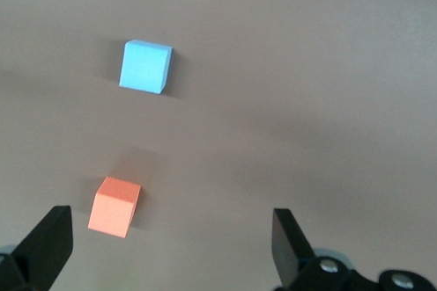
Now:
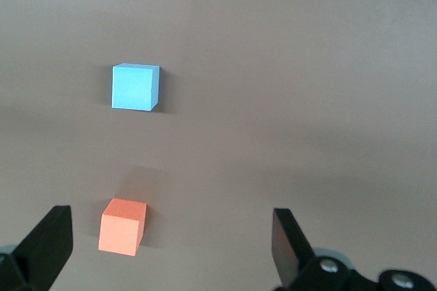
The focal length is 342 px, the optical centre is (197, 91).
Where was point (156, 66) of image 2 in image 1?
[169, 47]
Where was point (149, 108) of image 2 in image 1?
[158, 91]
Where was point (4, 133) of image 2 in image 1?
out of view
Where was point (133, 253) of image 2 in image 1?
[123, 235]
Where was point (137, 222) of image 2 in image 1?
[130, 204]
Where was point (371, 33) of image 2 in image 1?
[392, 41]
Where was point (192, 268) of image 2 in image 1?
[179, 253]
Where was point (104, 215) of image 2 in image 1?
[97, 194]
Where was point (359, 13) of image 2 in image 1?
[383, 19]
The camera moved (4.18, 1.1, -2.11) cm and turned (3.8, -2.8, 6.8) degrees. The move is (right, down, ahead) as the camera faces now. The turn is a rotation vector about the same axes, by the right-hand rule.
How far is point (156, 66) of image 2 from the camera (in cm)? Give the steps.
Match in image 1: (169, 47)
Lens distortion: small
Corrected for the turn = (169, 47) rotated by (-3.8, 2.8, -6.8) degrees = (182, 73)
Disparity in x = 182 − 156 = 26 px
Pixels from centre = 182 − 197 = -15 px
Depth = (focal length × move right − pixels from centre × move ahead) / disparity = (342 × 4.18 − (-15) × (-2.11)) / 26 = (1429.56 − 31.65) / 26 = 1397.91 / 26 = 53.8 cm
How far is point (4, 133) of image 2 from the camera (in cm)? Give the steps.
Match in image 1: out of view, so can't triangulate
Depth ≈ 57.8 cm
